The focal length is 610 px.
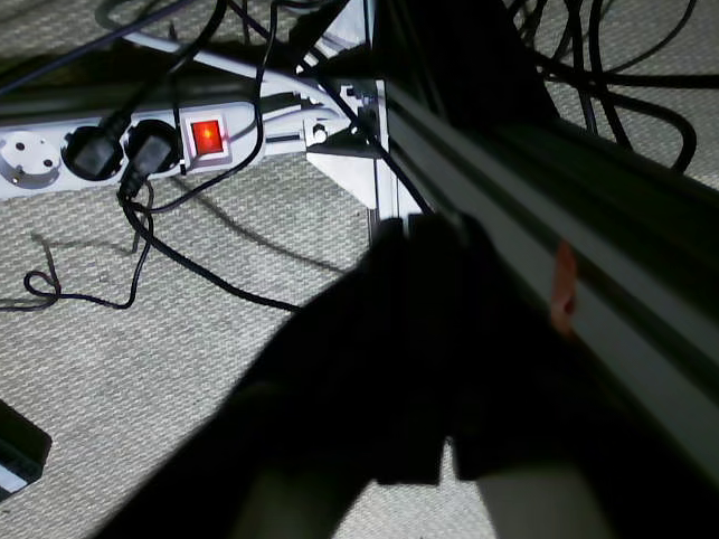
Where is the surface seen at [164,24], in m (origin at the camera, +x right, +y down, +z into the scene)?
(-0.158, -0.202, 0.519)

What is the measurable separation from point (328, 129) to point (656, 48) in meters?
0.38

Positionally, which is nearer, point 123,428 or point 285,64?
point 285,64

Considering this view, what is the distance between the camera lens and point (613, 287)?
192 millimetres

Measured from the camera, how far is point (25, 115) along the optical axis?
1.593ft

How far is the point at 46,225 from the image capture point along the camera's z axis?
1.976ft

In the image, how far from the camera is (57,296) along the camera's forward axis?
633 mm

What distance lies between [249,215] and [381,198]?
13.9 cm

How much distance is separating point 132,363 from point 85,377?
4.9cm

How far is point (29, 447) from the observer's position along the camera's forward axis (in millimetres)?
672

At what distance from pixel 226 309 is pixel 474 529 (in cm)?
49.1

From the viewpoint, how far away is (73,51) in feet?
1.70

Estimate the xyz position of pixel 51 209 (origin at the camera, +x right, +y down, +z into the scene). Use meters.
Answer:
(-0.284, -0.056, 0.598)

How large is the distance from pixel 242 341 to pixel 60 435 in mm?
224

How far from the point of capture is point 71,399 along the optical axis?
0.69 m

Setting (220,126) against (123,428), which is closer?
(220,126)

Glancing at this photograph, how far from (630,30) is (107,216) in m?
0.56

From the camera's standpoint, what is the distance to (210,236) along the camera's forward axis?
24.94 inches

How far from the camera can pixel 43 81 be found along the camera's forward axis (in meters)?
0.54

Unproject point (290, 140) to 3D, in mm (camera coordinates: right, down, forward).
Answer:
(-58, -111, 534)
